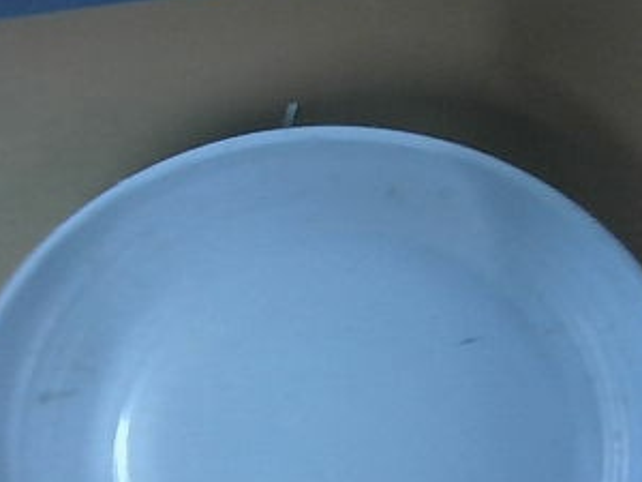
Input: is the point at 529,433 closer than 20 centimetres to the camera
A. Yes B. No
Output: B. No
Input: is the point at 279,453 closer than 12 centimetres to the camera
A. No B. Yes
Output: A. No
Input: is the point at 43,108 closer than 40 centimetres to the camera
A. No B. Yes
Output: B. Yes
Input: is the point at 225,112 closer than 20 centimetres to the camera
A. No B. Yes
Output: A. No
